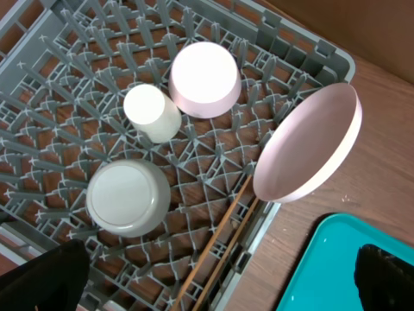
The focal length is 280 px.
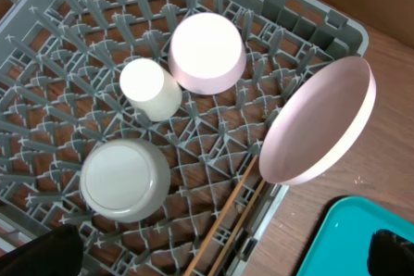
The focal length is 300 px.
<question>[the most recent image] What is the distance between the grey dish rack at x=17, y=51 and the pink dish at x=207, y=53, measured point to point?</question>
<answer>In the real scene, the grey dish rack at x=17, y=51 and the pink dish at x=207, y=53 are separated by 12.7 inches, point to point.</answer>
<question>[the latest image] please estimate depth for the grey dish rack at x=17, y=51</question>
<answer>The grey dish rack at x=17, y=51 sits 19.2 inches from the camera.</answer>
